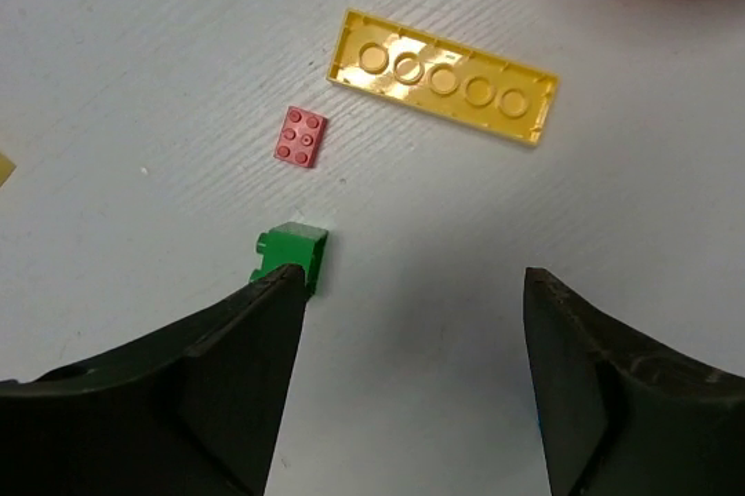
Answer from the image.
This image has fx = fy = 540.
In this image, the farther of the long yellow plate at (403,65) and the green brick at (293,241) from the gripper's fingertips is the long yellow plate.
The gripper backs away from the tiny red brick at (301,134) by moving to the right.
For the tiny red brick at (301,134) versus the green brick at (293,241) in the camera frame, the vertical direction is up.
